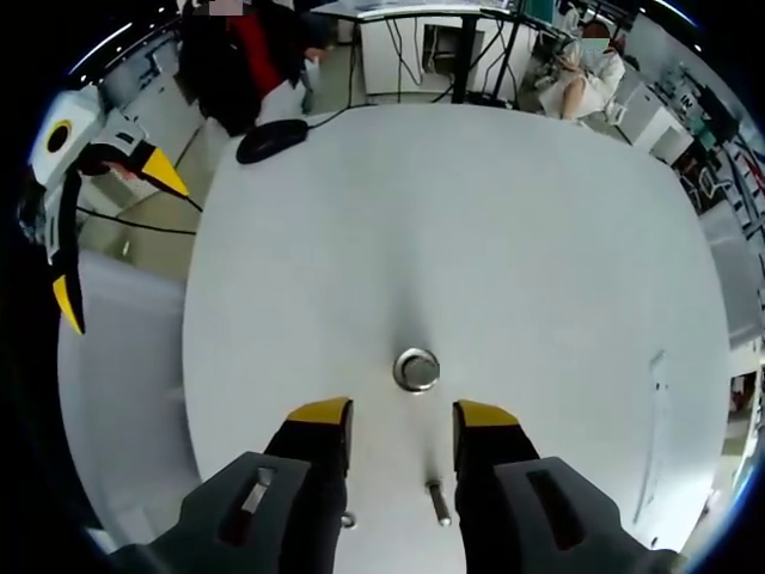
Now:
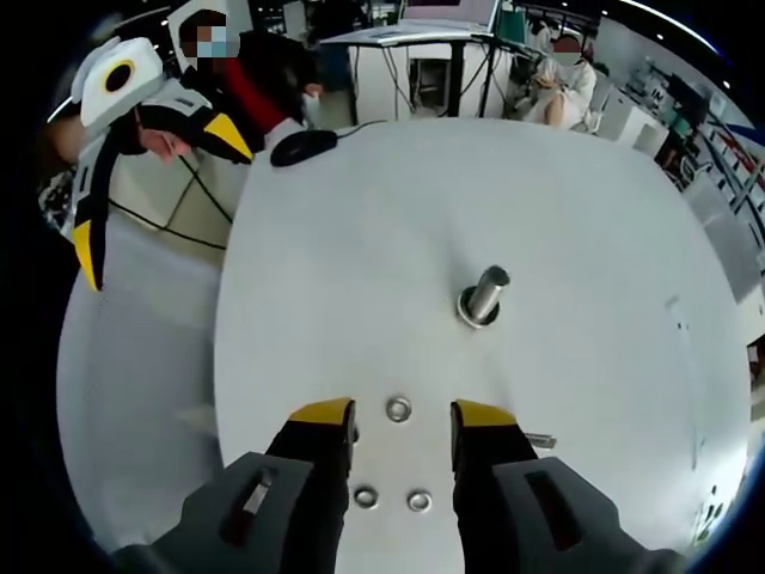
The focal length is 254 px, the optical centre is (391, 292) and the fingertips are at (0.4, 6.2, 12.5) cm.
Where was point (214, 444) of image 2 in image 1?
[189, 446]
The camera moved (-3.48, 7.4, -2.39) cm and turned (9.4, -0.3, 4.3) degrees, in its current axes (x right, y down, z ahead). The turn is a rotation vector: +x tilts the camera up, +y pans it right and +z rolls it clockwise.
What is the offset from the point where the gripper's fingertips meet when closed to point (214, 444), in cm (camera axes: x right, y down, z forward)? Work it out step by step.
In image 1: (189, 446)
Lens distortion: too large to triangulate
Estimated depth: about 16.4 cm
Right of the camera: about -16.8 cm
Down from the camera: about 14.4 cm
Offset = (right, down, depth) - fingertips = (-16.8, 14.4, 16.4) - (0.4, 6.2, 12.5) = (-17.2, 8.2, 3.9) cm
Between the fingers? no
